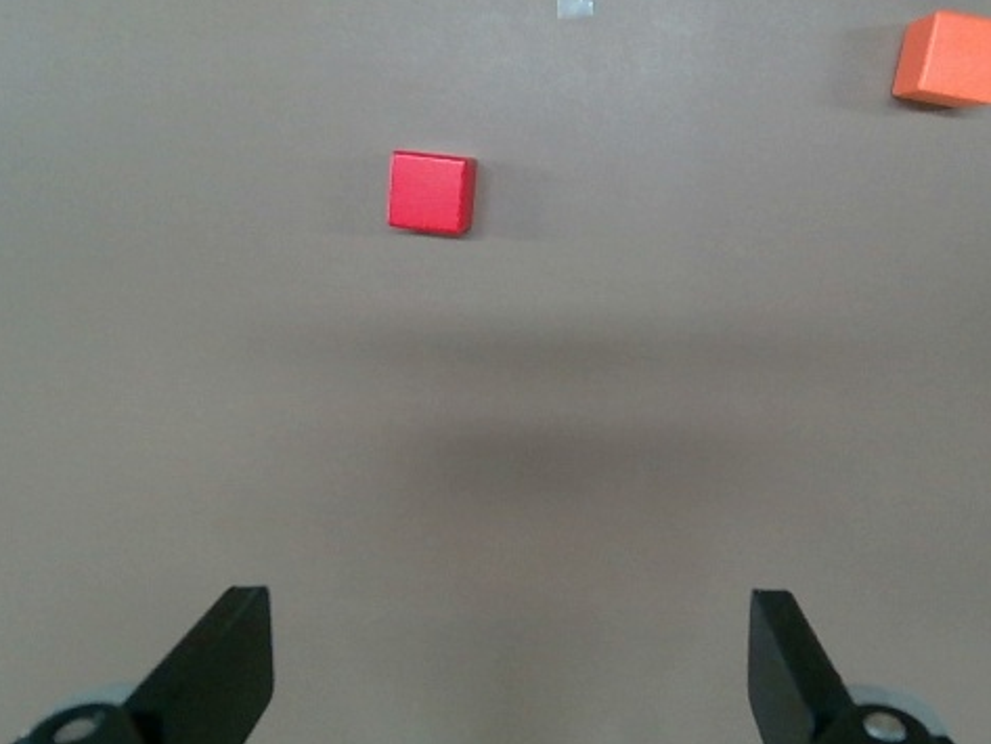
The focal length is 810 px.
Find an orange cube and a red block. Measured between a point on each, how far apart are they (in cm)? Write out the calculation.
Orange cube: at (954, 59), depth: about 49.3 cm
Red block: at (434, 193), depth: about 51.8 cm
Gap in the image plane: about 33.1 cm
Depth gap = 51.8 - 49.3 = 2.5 cm
Straight-line distance = sqrt(gap in the image plane^2 + depth gap^2) = sqrt(33.1^2 + 2.5^2) = 33.2 cm
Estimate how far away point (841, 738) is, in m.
0.104
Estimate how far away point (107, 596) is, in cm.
63.1
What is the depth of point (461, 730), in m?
0.646
